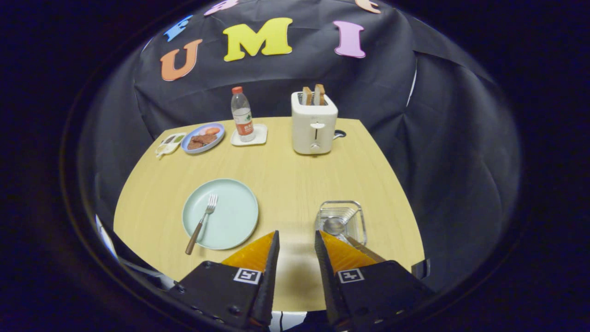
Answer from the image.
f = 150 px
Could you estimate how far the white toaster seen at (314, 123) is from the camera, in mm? 370 mm.
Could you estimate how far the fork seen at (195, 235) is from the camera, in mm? 229 mm.
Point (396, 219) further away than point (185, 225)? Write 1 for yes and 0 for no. 1
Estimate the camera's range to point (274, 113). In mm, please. 739 mm.
